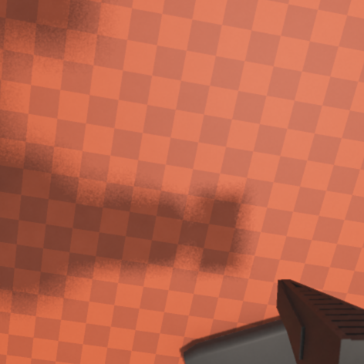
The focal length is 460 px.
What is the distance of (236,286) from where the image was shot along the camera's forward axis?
173mm

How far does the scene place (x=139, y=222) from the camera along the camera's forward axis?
0.163 meters

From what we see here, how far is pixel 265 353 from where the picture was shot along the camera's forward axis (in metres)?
0.174

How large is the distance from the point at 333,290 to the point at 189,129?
0.082 meters

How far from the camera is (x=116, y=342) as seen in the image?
6.99 inches

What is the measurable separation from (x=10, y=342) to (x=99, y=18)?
123 mm

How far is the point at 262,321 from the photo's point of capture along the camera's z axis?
0.585 ft

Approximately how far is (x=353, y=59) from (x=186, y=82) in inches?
2.12

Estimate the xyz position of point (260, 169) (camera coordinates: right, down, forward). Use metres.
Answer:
(0.027, -0.004, 0.160)

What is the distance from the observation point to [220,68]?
149 mm

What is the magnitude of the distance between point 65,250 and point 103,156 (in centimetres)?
3.8

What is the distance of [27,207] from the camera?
15.9 cm

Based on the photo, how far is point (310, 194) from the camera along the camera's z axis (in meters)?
0.164

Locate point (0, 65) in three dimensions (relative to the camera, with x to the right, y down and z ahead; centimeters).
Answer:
(-5.7, -3.7, 14.4)

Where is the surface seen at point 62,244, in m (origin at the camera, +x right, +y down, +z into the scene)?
(-0.043, 0.022, 0.164)

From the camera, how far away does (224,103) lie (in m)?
0.153
